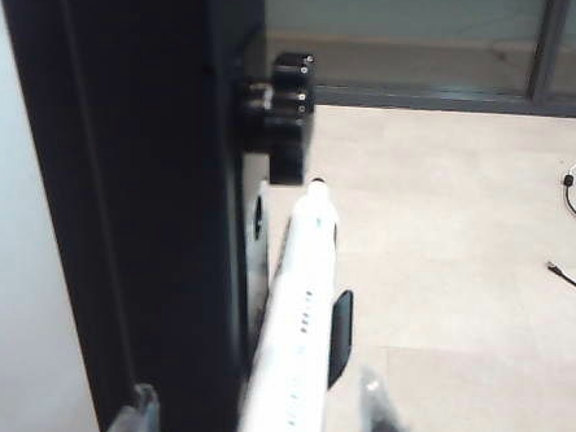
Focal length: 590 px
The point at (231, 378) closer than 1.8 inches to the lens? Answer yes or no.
No.
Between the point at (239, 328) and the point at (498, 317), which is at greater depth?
Looks like the point at (498, 317).
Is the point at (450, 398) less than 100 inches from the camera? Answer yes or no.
Yes.
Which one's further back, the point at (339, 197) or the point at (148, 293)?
I'd go with the point at (339, 197).
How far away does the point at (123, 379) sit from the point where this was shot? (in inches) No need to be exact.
5 inches.
